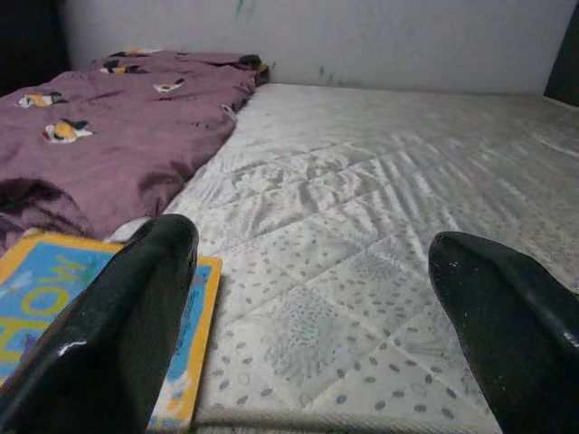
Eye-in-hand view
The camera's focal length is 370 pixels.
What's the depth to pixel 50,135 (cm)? 67.6 cm.
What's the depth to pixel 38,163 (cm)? 56.1 cm.
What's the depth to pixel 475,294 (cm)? 8.0 cm.
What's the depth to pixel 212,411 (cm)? 25.1 cm.
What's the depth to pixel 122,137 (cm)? 67.9 cm.
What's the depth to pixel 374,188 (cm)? 58.3 cm.
